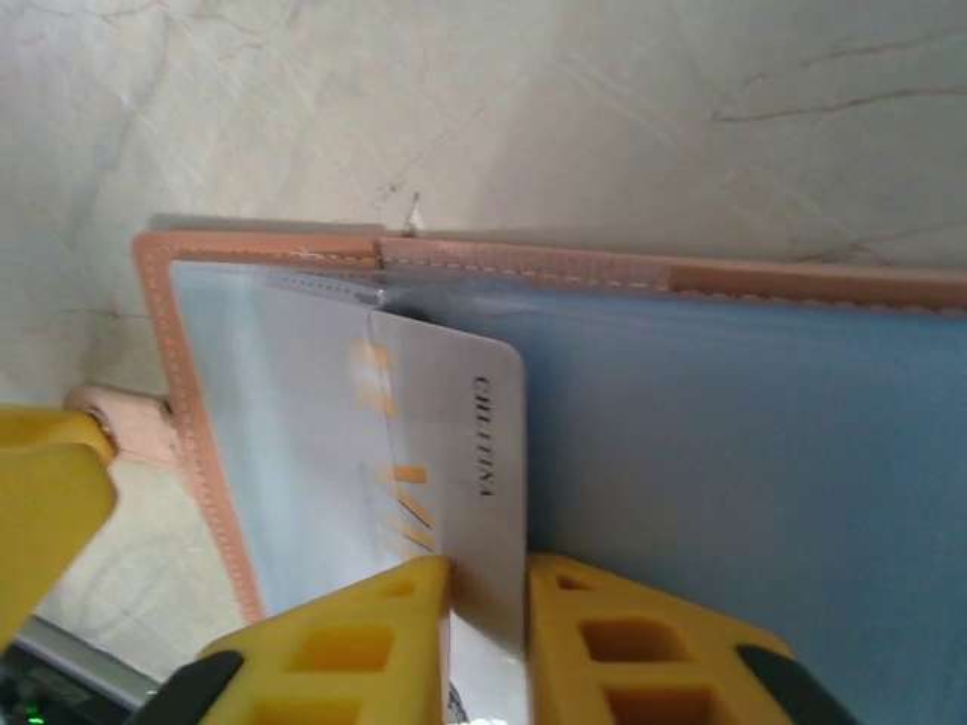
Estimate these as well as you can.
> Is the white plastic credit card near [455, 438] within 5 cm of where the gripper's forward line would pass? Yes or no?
Yes.
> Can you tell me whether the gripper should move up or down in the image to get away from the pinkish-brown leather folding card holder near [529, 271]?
Down.
